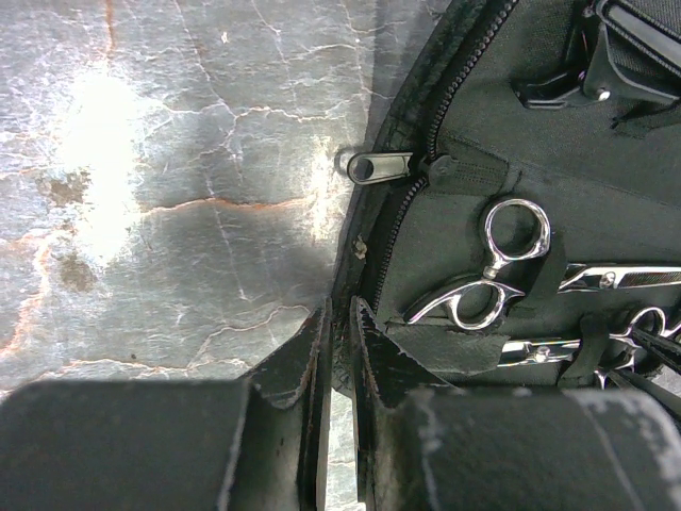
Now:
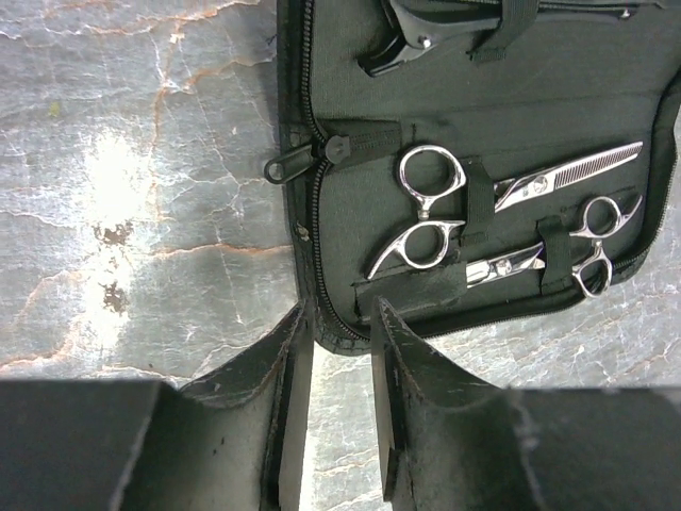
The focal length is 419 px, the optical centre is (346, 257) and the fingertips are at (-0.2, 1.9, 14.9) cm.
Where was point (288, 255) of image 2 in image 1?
[302, 211]
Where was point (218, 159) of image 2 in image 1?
[204, 79]
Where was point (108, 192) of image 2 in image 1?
[48, 127]
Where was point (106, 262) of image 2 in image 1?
[59, 226]
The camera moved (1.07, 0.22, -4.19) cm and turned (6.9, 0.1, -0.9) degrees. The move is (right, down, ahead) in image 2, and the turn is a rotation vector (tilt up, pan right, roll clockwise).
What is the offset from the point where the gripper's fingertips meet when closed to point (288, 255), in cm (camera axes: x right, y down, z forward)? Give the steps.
In image 1: (302, 211)
Lens distortion: small
With the camera's turn undone = (302, 211) rotated by (-6.9, -0.1, 0.9) degrees = (302, 261)
Shift in x = 302 - 288 = 14 px
Pixels from centre = 302 - 346 = -44 px
Depth = (focal length * move right - pixels from centre * move ahead) / shift = (419 * 1.07 - (-44) * (-4.19)) / 14 = (448.33 - 184.36) / 14 = 263.97 / 14 = 18.9 cm
Right of the camera = (x - centre x) * depth / focal length = (288 - 346) * 18.9 / 419 = -2.6 cm
Down from the camera = (y - centre y) * depth / focal length = (255 - 257) * 18.9 / 419 = -0.1 cm
Offset = (right, down, depth) - fingertips = (-2.6, -0.1, 18.9) - (-0.2, 1.9, 14.9) = (-2.4, -2.0, 4.0) cm
Between the fingers? no
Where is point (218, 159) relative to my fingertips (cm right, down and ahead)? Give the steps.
In image 1: (204, 79)
Lens distortion: small
With the camera's turn undone = (204, 79) rotated by (-6.9, -0.1, 0.9) degrees = (212, 134)
Shift in y = 134 - 159 = -25 px
Pixels from centre = 134 - 257 = -123 px
Depth = (focal length * move down - pixels from centre * move ahead) / shift = (419 * 0.22 - (-123) * (-4.19)) / (-25) = (92.18 - 515.37) / (-25) = -423.19 / (-25) = 16.9 cm
Right of the camera = (x - centre x) * depth / focal length = (218 - 346) * 16.9 / 419 = -5.2 cm
Down from the camera = (y - centre y) * depth / focal length = (159 - 257) * 16.9 / 419 = -4.0 cm
Offset = (right, down, depth) - fingertips = (-5.2, -4.0, 16.9) - (-0.2, 1.9, 14.9) = (-5.0, -5.9, 2.0) cm
Between the fingers? no
